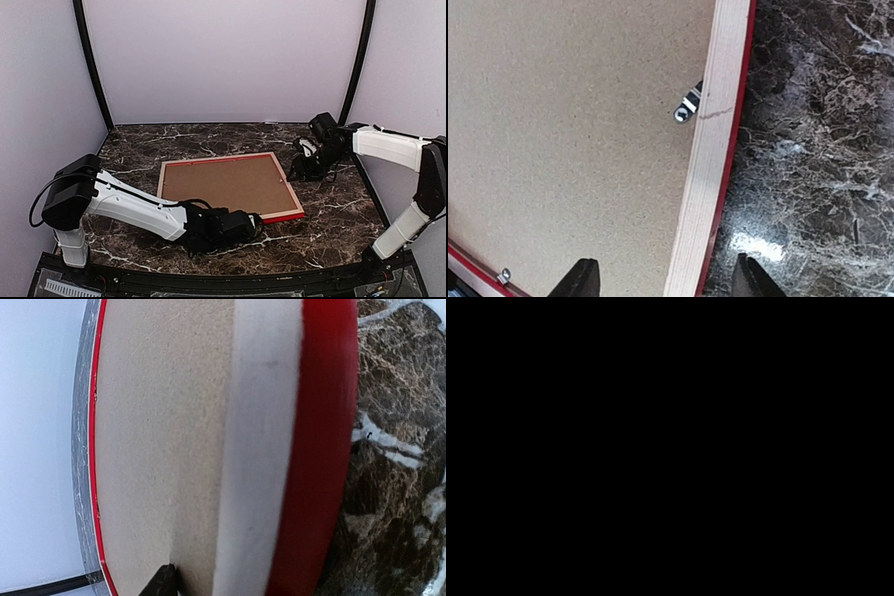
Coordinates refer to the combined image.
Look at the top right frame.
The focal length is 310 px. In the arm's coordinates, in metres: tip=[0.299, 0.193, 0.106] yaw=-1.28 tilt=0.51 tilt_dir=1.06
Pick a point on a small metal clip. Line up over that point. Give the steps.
Small metal clip: at (687, 106)
Spot straight below the gripper: (716, 200)
Error right in the image: about -0.020 m
Error up in the image: about 0.050 m
Image right, in the arm's axes = (cos(yaw), sin(yaw)) = (cos(-1.28), sin(-1.28)) = (0.287, -0.958)
Image up, in the arm's axes = (-sin(yaw), cos(yaw)) = (0.958, 0.287)
Move = error right * image right + error up * image up = -0.020 * (0.287, -0.958) + 0.050 * (0.958, 0.287) = (0.042, 0.034) m
Goal = tip + move = (0.299, 0.193) + (0.042, 0.034) = (0.341, 0.227) m
Distance to move = sqrt(0.042^2 + 0.034^2) = 0.054 m
Lined up before the move (within 0.02 m)? 0.054 >= 0.02, so no
